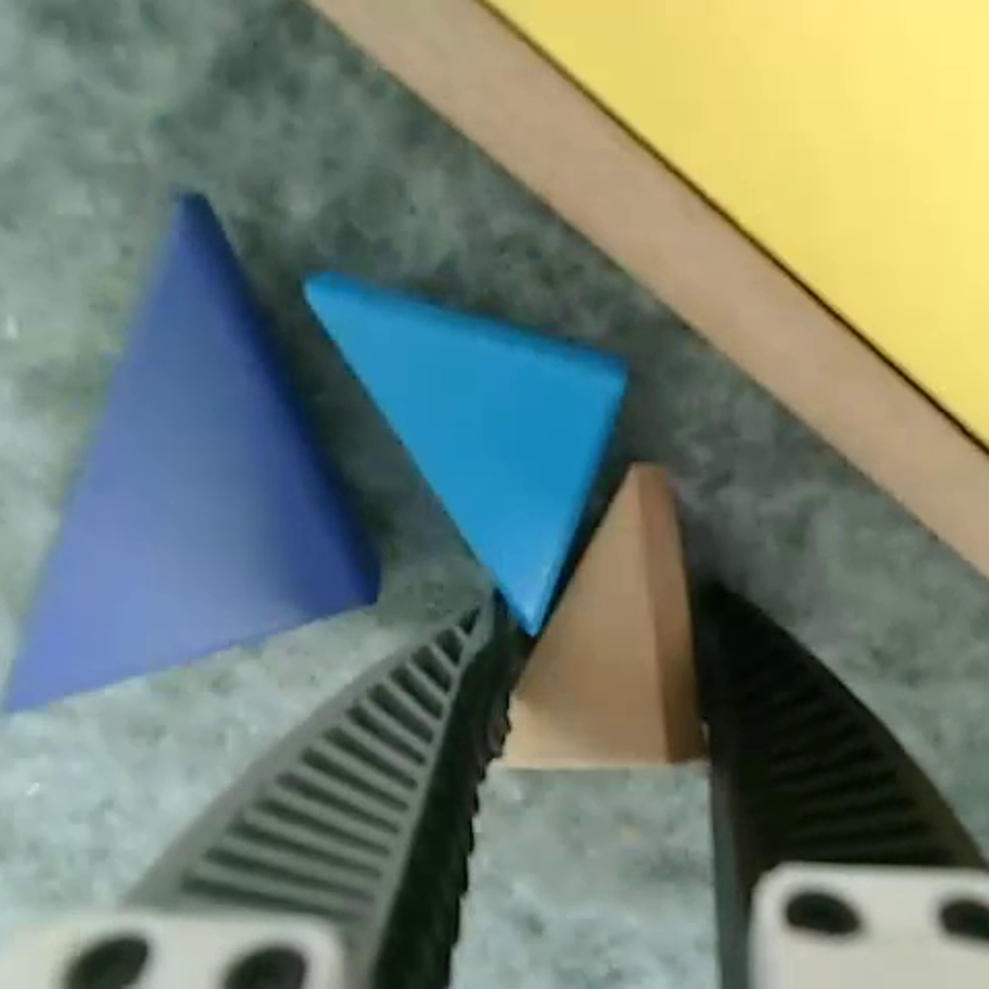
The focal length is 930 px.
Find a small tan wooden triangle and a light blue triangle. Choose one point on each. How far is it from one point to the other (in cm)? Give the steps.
Small tan wooden triangle: at (608, 668), depth ~ 10.6 cm
Light blue triangle: at (489, 423), depth ~ 9.4 cm
Offset in the image plane ~ 3.0 cm
Depth offset = 10.6 - 9.4 = 1.2 cm
Total distance = sqrt(offset in the image plane**2 + depth offset**2) = sqrt(3.0**2 + 1.2**2) = 3.2 cm
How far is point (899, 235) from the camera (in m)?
0.086
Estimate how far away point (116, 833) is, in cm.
12.6
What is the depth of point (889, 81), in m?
0.081
